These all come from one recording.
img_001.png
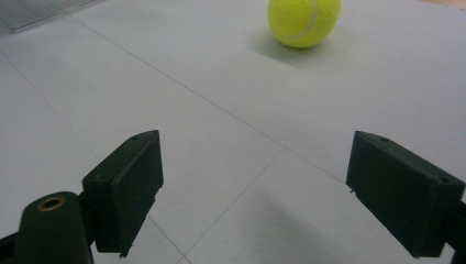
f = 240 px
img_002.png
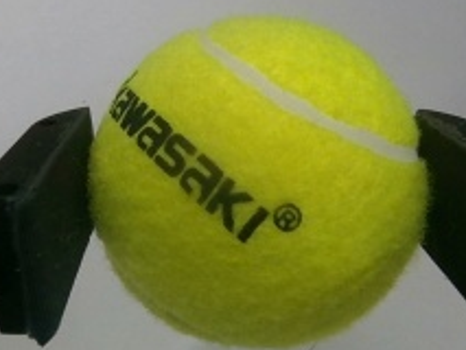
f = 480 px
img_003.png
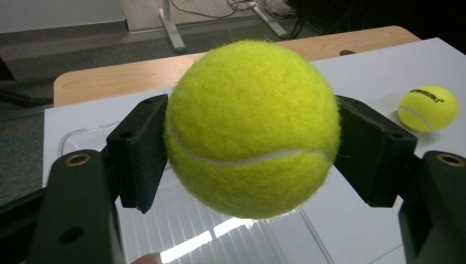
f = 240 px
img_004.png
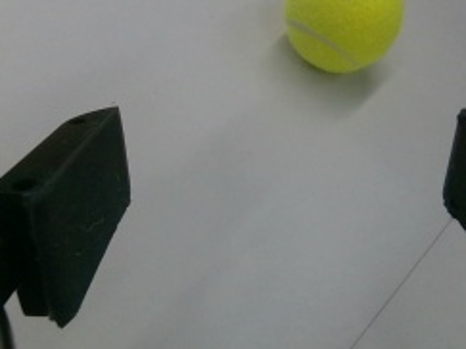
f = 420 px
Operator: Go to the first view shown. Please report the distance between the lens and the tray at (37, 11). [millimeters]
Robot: Approx. 335 mm.
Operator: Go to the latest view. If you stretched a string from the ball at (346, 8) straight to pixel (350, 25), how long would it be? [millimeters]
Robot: Approx. 9 mm.
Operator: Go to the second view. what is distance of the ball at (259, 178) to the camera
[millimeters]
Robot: Approx. 83 mm.
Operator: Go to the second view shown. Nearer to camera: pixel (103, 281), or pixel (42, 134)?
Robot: Pixel (42, 134).
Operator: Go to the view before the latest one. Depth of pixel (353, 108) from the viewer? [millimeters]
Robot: Approx. 94 mm.
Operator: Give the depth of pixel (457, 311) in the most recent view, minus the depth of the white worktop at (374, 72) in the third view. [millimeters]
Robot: -247 mm.
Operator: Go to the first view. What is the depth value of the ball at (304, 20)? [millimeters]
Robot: Approx. 206 mm.
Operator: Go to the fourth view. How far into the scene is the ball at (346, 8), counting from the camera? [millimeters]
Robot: Approx. 209 mm.
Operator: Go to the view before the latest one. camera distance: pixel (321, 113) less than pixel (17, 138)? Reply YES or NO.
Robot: YES.
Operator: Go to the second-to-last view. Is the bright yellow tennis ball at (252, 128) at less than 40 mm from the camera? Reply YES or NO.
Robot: NO.
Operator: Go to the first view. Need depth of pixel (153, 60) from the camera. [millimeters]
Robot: Approx. 246 mm.
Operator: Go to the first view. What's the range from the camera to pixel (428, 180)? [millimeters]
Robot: Approx. 64 mm.
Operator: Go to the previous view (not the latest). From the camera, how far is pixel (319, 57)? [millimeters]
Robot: Approx. 493 mm.
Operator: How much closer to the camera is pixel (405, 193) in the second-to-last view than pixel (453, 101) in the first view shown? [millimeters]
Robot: 112 mm.
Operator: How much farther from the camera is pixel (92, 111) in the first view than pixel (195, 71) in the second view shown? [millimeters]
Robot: 113 mm.
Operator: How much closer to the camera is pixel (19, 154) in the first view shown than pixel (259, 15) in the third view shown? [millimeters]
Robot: 1748 mm.
